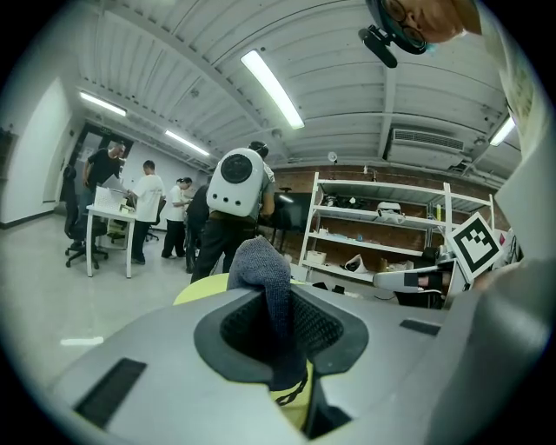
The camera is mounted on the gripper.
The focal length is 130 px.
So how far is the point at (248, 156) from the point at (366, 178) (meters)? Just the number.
2.66
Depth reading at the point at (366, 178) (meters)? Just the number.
2.37
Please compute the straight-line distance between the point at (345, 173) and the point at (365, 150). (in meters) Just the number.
0.72
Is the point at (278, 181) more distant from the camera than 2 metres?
Yes
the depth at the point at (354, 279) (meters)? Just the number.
2.09
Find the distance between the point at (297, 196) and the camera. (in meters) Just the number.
2.49
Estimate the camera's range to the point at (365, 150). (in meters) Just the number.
2.41
